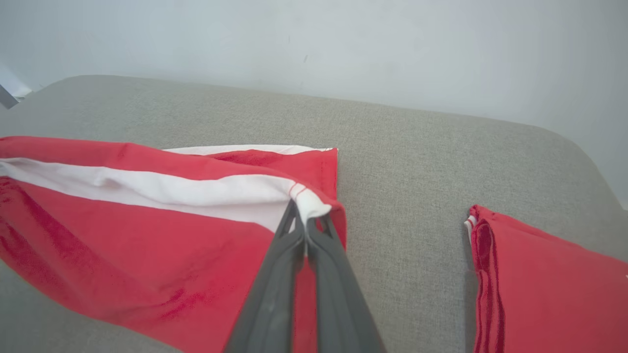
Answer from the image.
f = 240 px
What depth would a depth sensor at the camera report for point (502, 137)? Answer: The distance between the lens and point (502, 137) is 13.7 in.
How far are point (400, 305) and point (504, 246) from each other? Answer: As the crow flies, point (400, 305) to point (504, 246) is 3.9 in.
What's the depth of point (409, 335) in this frame? Answer: The distance from the camera to point (409, 335) comes out to 7.6 in.
Does point (432, 48) fall at a range of less than 30 in from the camera? Write 1 for yes and 0 for no. Answer: 1
depth of point (554, 162) Answer: Judging by eye, point (554, 162) is 12.6 in from the camera.
In this image, which is closer: point (504, 246) or point (313, 20)? Answer: In the comparison between point (504, 246) and point (313, 20), the closer to the camera is point (504, 246).
Range to point (400, 305)? Answer: Point (400, 305) is at a depth of 8.1 in.
